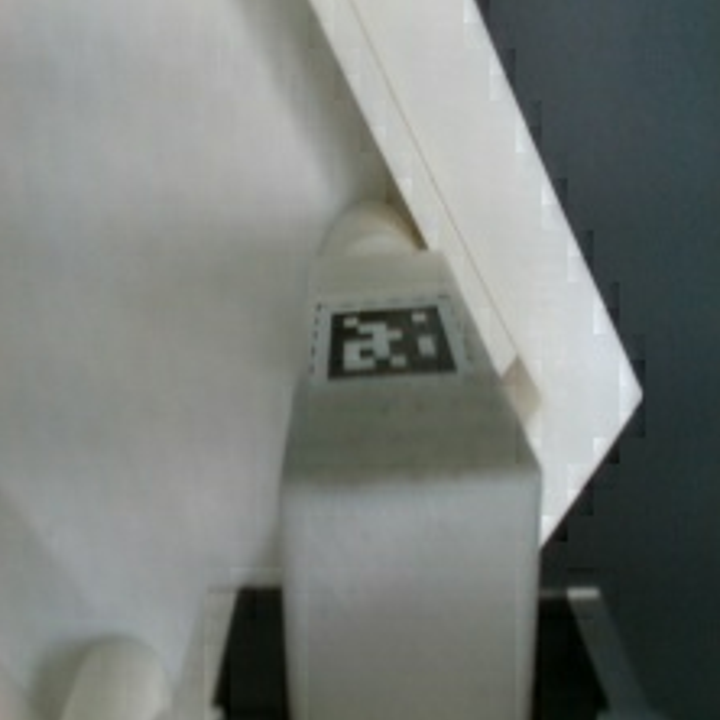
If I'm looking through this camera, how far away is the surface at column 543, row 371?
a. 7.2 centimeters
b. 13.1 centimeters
b
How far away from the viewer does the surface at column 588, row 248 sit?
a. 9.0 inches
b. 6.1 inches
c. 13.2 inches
b
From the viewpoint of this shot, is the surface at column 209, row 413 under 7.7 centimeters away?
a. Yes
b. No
b
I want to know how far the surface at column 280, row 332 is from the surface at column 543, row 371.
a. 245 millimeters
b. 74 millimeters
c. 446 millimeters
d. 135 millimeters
b
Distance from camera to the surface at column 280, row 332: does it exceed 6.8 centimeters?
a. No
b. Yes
b
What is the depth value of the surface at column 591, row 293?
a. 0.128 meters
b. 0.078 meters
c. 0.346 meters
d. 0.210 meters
a
